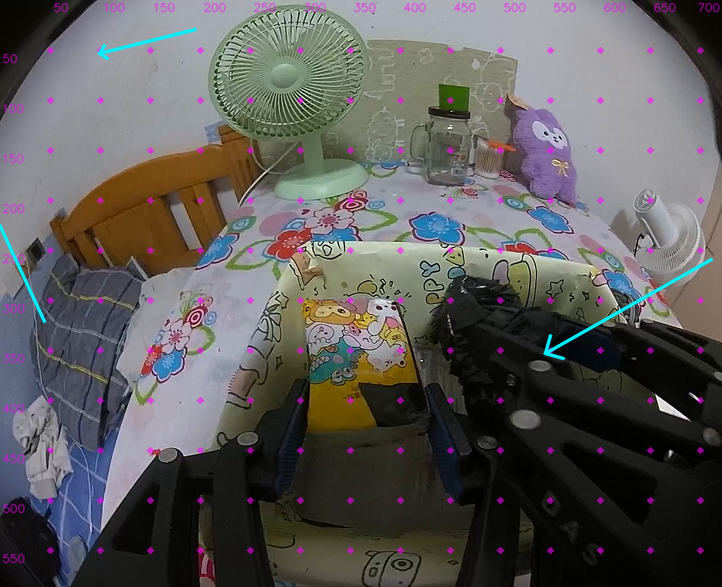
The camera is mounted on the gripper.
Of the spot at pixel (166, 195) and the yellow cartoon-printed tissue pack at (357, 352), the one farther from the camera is the spot at pixel (166, 195).
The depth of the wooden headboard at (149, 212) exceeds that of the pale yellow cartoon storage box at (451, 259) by 41.2 cm.
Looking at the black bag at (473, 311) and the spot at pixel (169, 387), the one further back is the spot at pixel (169, 387).
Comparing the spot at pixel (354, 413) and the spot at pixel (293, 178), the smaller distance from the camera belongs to the spot at pixel (354, 413).
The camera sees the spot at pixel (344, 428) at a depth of 9.2 cm.
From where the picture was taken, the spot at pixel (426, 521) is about 12.9 cm away.
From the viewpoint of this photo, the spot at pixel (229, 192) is 57.3 cm away.
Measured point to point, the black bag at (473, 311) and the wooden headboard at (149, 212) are 82.9 cm apart.
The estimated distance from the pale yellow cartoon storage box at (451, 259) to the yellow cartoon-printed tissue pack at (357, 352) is 7.6 cm.
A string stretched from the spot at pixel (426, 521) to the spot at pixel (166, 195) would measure 82.9 cm.
